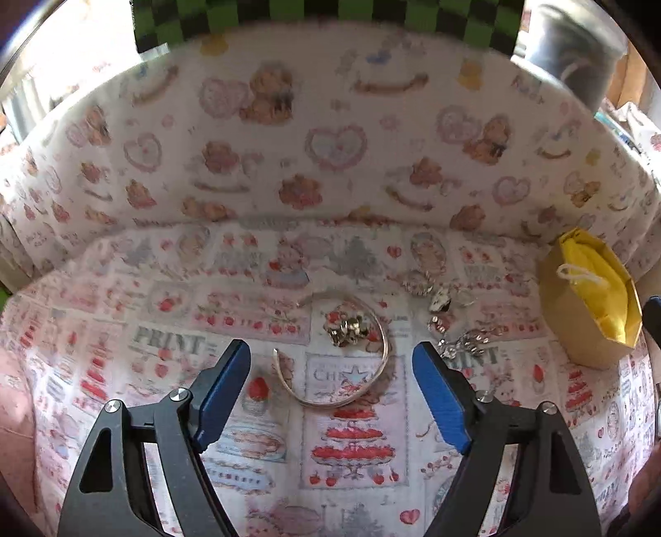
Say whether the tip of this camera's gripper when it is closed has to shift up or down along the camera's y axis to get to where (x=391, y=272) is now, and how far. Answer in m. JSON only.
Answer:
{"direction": "up", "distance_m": 0.037}

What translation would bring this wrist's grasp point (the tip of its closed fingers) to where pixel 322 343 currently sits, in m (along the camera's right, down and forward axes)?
(-0.003, 0.002, 0.003)

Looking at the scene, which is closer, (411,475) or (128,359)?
(411,475)

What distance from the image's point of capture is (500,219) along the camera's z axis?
0.172 m

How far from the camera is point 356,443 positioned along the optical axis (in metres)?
0.104

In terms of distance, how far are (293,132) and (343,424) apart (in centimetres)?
15.8

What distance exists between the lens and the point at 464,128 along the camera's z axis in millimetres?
115

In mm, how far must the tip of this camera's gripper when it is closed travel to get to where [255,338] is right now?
40

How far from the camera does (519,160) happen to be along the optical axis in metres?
0.124

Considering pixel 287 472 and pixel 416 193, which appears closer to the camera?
pixel 287 472

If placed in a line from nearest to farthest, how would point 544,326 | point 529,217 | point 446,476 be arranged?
point 446,476 < point 544,326 < point 529,217

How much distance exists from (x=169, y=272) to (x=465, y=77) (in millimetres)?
221

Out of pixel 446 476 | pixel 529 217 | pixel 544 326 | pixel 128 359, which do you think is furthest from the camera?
pixel 529 217

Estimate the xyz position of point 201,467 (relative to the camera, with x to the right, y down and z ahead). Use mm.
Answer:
(-33, 49, 45)

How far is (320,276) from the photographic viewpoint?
0.158m

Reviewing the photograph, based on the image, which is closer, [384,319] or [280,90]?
[280,90]

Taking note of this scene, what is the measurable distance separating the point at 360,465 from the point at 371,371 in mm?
51

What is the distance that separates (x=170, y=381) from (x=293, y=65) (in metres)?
0.178

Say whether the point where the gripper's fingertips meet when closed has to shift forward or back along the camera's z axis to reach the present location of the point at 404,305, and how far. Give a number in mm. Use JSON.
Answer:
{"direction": "forward", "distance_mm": 19}

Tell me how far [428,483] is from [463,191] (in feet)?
0.601

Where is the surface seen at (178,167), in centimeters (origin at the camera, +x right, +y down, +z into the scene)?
(-10.1, -7.3, 13.9)

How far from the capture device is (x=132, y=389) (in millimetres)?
106

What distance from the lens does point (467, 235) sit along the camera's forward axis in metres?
0.183

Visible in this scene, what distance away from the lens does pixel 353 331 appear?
0.455 feet

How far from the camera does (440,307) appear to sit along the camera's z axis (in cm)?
14.5

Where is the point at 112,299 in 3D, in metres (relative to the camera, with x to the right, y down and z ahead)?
(-0.163, 0.018, 0.140)

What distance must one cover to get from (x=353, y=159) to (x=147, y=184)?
15.1 centimetres
